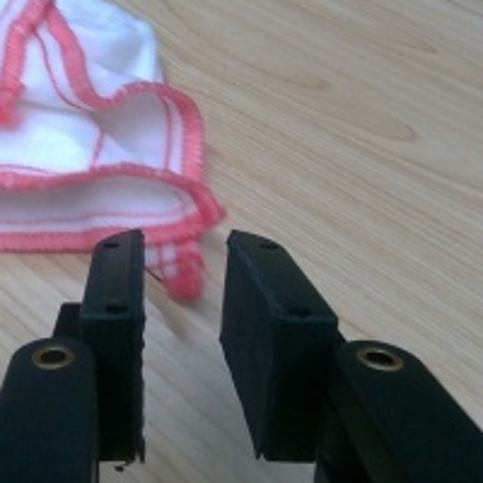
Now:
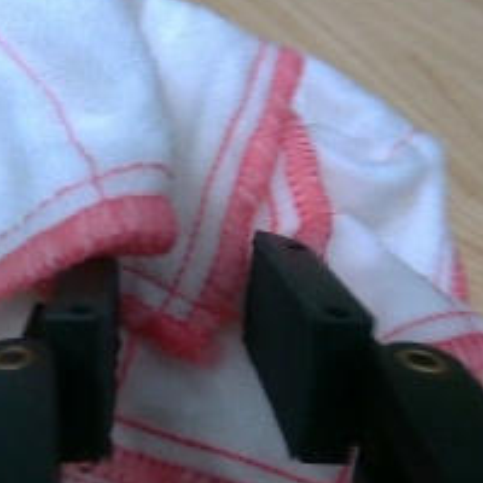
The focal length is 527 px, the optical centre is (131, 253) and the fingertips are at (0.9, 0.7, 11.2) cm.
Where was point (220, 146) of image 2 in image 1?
[1, 13]
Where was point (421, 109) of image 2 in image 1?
[158, 21]
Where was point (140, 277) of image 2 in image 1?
out of view
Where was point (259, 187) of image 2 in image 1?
[30, 30]
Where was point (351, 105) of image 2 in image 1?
[98, 10]
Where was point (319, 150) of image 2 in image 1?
[76, 27]
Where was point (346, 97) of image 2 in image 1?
[95, 7]
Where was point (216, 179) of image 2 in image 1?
[0, 29]
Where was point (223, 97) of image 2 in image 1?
out of view
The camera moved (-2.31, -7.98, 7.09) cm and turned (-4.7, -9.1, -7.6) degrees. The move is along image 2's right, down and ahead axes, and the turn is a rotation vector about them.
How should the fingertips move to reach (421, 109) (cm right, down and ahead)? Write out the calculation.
Same point in image 1: (158, 21)
Lens distortion: small
Corrected for the turn = (158, 21) rotated by (4.7, 9.1, 7.6) degrees = (282, -28)
Shift in x = 282 - 421 = -139 px
Pixels from centre = 282 - 131 = 151 px
Depth = (focal length · move right - pixels from centre · move ahead) / shift = (527 · (-2.31) - 151 · 7.09) / (-139) = (-1217.37 - 1070.59) / (-139) = -2287.96 / (-139) = 16.5 cm
Right of the camera = (x - centre x) · depth / focal length = (421 - 131) · 16.5 / 527 = 9.1 cm
Down from the camera = (y - centre y) · depth / focal length = (109 - 253) · 16.5 / 527 = -4.5 cm
From the fingertips = (right, down, depth) - fingertips = (9.1, -4.5, 16.5) - (0.9, 0.7, 11.2) = (8.2, -5.2, 5.3) cm
Is that point where the fingertips would close? no
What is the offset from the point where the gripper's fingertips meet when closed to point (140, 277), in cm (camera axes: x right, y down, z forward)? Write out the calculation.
Same point in image 1: out of view, so can't triangulate
Depth ≈ 11.0 cm
Right of the camera = (x - centre x) · depth / focal length = (140 - 131) · 11.0 / 527 = 0.2 cm
Down from the camera = (y - centre y) · depth / focal length = (277 - 253) · 11.0 / 527 = 0.5 cm
From the fingertips = (right, down, depth) - fingertips = (0.2, 0.5, 11.0) - (0.9, 0.7, 11.2) = (-0.7, -0.2, -0.2) cm
Is that point where the fingertips would close? yes
